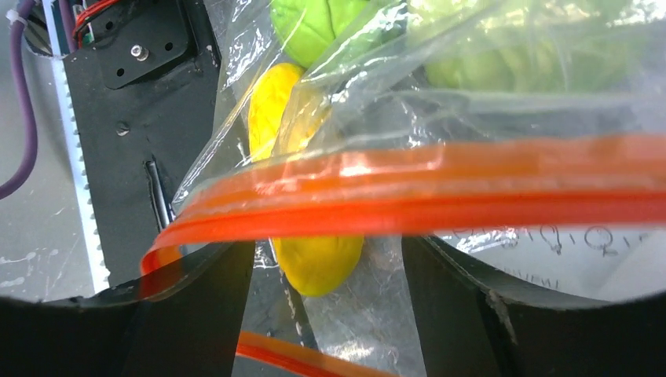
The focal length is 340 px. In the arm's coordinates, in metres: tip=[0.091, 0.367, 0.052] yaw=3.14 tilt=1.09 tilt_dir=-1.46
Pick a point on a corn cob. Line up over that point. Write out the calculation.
Corn cob: at (318, 263)
Spot straight below the gripper: (345, 233)
Gap right in the picture ≈ -0.006 m
Gap up in the picture ≈ -0.015 m
Picture right, in the arm's axes = (cos(yaw), sin(yaw)) = (cos(3.14), sin(3.14)) = (-1.000, 0.002)
Picture up, in the arm's axes = (-sin(yaw), cos(yaw)) = (-0.002, -1.000)
Move = gap right * picture right + gap up * picture up = -0.006 * (-1.000, 0.002) + (-0.015) * (-0.002, -1.000) = (0.006, 0.015) m
New position = tip + move = (0.091, 0.367) + (0.006, 0.015) = (0.097, 0.382) m
Length of the move = sqrt(0.006^2 + 0.015^2) = 0.016 m
Lined up to begin with (within 0.02 m)? 0.016 < 0.02, so yes
